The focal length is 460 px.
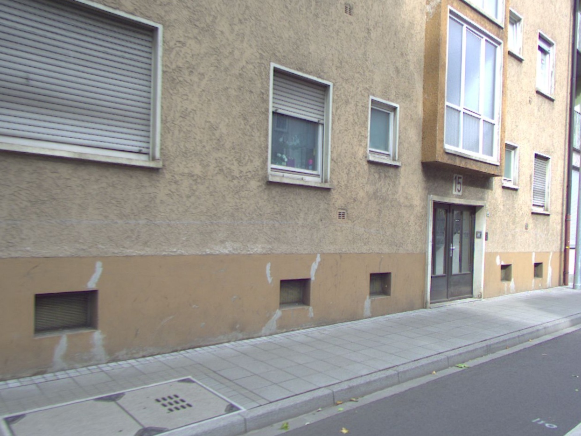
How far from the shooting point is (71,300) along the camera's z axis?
451 cm

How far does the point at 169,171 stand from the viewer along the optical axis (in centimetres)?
509

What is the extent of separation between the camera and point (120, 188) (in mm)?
4727

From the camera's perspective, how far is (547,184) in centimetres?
1262

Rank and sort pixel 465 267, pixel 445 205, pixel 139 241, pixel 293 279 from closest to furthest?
pixel 139 241 → pixel 293 279 → pixel 445 205 → pixel 465 267

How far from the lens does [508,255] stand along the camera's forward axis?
35.6 feet

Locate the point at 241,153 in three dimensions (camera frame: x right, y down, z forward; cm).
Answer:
(-61, -77, 576)

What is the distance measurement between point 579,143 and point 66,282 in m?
14.4

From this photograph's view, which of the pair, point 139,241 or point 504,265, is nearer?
point 139,241

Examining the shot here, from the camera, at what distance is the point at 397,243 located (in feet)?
26.1

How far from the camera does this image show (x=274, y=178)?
6063 mm

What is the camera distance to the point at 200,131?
5.37 meters

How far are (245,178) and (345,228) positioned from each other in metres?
1.98

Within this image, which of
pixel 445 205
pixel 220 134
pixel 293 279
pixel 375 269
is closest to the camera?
pixel 220 134

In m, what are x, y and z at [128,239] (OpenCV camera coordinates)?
(-1.70, 0.22, 4.78)

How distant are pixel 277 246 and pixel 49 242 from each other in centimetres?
281

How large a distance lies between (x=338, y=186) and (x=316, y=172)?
0.40 metres

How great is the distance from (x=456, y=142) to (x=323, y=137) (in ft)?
11.0

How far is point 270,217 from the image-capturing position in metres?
6.06

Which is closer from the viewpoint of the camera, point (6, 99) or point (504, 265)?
point (6, 99)

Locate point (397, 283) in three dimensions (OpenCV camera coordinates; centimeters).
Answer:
(181, 107, 791)

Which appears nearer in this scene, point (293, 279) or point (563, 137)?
point (293, 279)

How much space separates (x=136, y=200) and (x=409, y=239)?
5023 mm
